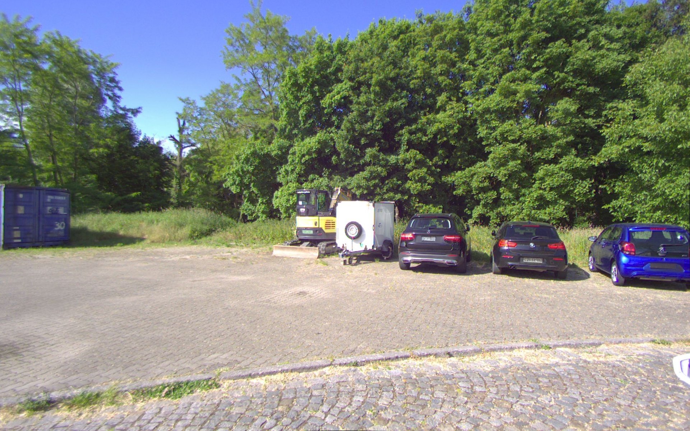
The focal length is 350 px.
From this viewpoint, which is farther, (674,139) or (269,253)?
(674,139)

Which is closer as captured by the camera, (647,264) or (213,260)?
(647,264)

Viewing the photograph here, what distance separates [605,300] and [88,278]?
1101 centimetres

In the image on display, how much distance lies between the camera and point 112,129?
28701 mm

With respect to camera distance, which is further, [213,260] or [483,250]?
[483,250]

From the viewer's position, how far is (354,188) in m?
22.4

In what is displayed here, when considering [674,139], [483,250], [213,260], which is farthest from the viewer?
[674,139]

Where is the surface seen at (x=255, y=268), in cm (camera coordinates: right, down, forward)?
(-261, 137, 1006)

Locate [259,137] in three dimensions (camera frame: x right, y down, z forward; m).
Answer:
(-6.97, -6.12, 27.95)

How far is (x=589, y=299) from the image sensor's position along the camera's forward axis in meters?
6.80

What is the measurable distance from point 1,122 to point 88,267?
2772 centimetres

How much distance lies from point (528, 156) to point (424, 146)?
744 centimetres

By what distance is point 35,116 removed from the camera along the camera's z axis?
27.1 m

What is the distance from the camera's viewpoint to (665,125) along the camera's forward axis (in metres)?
14.8

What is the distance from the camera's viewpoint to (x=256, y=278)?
8754mm

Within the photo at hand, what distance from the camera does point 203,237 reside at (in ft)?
61.4

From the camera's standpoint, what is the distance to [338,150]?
26.1 m

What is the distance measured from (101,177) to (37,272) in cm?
2571

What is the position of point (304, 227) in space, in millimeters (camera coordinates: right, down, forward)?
(-1705, 354, 13929)

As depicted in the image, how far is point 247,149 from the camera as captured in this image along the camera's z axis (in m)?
26.2

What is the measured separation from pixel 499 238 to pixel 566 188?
43.2ft

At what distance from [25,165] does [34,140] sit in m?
3.67

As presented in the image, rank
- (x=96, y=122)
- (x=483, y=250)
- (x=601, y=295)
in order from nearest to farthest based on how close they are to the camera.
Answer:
(x=601, y=295), (x=483, y=250), (x=96, y=122)
